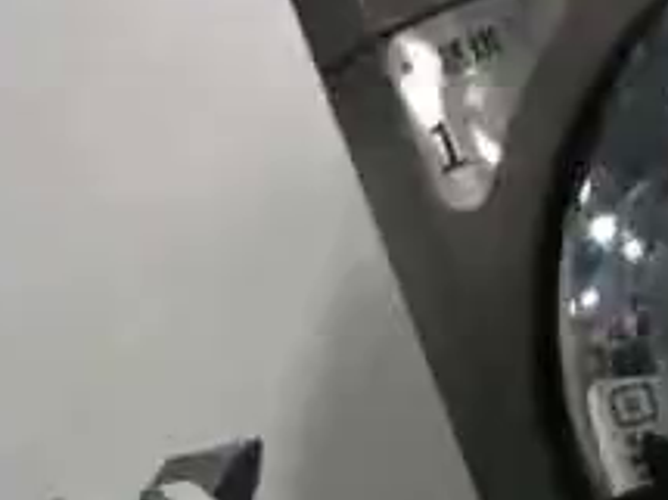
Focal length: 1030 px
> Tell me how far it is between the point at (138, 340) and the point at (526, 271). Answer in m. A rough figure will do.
0.95 metres
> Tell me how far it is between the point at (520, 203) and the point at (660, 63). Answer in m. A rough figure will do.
0.12 metres
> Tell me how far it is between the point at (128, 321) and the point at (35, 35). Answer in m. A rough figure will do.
0.45 metres
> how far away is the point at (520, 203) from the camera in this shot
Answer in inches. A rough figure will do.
25 inches
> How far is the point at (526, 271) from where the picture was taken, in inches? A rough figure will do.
25 inches
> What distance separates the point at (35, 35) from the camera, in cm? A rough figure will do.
156 centimetres
